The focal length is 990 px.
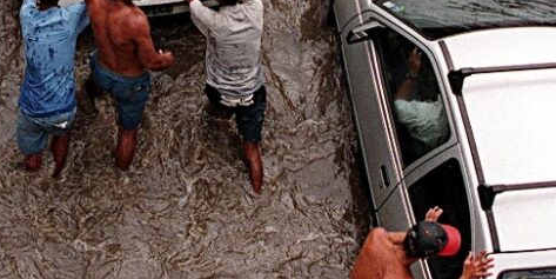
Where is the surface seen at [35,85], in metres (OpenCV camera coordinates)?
(-1.43, -0.32, 5.96)

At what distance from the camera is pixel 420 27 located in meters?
6.04

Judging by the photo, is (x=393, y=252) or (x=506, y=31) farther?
(x=506, y=31)

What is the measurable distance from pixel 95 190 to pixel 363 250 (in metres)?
2.43

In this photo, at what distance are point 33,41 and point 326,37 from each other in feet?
8.80

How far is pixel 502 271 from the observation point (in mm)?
5106

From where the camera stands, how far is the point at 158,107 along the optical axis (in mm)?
7298

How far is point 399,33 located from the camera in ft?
20.2

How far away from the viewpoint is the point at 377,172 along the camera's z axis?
6.46m

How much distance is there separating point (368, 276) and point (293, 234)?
1.76m

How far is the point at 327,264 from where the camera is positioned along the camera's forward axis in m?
6.71

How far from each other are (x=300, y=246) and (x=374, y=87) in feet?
3.99

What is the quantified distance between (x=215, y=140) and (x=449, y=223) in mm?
2144

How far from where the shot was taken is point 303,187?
7.02m

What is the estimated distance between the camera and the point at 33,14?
5.84 m

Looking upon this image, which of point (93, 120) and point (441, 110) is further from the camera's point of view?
point (93, 120)

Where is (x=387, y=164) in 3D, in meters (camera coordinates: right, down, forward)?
(0.69, 0.16, 6.24)

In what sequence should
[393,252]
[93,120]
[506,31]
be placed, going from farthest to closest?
[93,120], [506,31], [393,252]

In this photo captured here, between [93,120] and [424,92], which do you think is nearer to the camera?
[424,92]

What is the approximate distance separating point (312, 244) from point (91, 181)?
157cm

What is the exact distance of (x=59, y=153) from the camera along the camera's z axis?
667 centimetres

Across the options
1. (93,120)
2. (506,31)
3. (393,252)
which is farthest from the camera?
(93,120)

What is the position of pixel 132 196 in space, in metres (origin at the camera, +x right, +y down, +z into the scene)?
(-0.99, 0.38, 6.85)
